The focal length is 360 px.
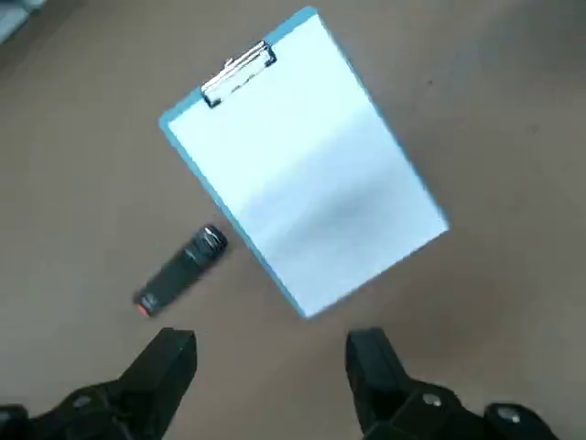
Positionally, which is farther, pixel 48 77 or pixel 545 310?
pixel 545 310

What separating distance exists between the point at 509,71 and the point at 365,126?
6.85 inches

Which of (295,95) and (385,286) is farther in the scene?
(385,286)

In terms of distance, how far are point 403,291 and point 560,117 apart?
0.278 m

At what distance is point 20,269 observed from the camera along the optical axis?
1.505ft

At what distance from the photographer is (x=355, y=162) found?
0.424 metres

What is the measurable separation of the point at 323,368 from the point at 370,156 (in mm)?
289

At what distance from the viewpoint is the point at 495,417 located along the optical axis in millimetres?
86

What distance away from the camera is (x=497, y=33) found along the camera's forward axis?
39.4cm

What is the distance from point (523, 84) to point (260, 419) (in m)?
0.548

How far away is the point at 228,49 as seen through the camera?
400 millimetres

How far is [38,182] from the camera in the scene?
0.436 meters

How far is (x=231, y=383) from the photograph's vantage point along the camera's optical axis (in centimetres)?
49.0

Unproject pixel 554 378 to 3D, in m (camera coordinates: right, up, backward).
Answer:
(0.355, -0.212, -0.482)

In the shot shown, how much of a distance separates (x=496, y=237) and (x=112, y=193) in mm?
484

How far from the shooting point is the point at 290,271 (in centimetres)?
45.4

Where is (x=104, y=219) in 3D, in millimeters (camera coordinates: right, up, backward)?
(-241, 5, -444)

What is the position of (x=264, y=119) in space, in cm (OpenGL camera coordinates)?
(-3.7, 12.2, -41.4)

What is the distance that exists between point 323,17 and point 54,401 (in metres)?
0.620

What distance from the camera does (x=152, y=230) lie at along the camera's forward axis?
446 mm
